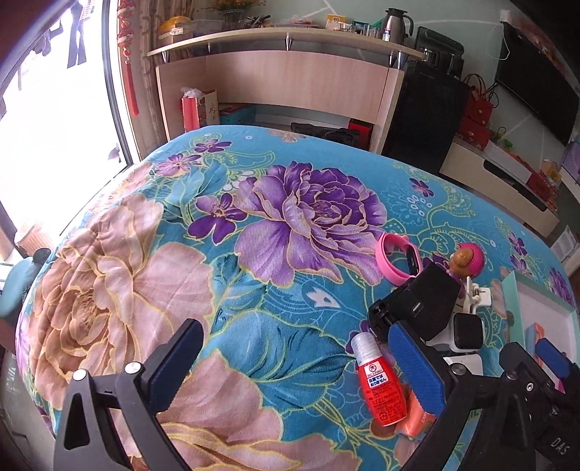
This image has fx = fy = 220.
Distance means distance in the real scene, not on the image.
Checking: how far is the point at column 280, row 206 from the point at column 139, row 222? 169 millimetres.
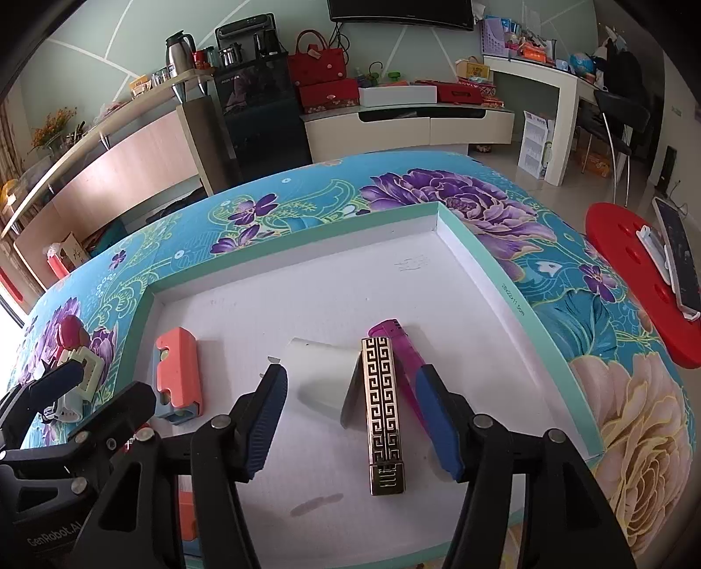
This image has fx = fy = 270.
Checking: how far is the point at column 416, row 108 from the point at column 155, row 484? 1515 millimetres.
